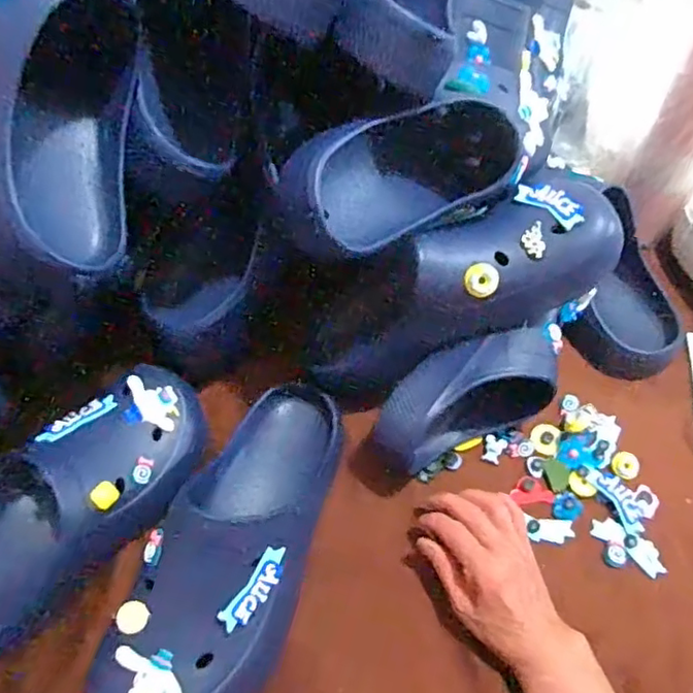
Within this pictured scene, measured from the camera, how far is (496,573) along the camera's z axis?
0.44 metres

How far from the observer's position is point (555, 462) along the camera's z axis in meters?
0.54

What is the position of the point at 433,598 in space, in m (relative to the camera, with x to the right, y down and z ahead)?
(0.072, 0.207, 0.496)

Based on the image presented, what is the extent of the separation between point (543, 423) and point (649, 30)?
408mm

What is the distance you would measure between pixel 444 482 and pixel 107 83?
39.0cm

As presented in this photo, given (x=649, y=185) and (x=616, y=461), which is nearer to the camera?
(x=616, y=461)

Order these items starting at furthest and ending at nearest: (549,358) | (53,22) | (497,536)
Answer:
(549,358) → (497,536) → (53,22)

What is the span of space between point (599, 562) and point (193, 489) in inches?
13.44

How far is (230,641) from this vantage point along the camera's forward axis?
17.10 inches

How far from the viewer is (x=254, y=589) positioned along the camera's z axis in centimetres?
44.1

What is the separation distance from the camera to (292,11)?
405 mm

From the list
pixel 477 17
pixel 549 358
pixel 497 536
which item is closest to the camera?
pixel 497 536

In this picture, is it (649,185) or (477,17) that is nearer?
(477,17)

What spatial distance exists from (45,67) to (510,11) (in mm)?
414

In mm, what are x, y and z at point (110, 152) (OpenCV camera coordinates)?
(-153, -126, 421)

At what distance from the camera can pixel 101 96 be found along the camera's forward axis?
1.303ft

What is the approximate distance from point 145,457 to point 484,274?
0.30 meters

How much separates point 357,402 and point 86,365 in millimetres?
224

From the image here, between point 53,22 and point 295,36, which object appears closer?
point 53,22

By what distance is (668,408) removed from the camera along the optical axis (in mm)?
572

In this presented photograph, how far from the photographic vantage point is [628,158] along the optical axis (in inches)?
25.22

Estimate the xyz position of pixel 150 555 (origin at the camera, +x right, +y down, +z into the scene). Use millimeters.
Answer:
(-137, 148, 439)

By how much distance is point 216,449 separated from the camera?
1.730ft
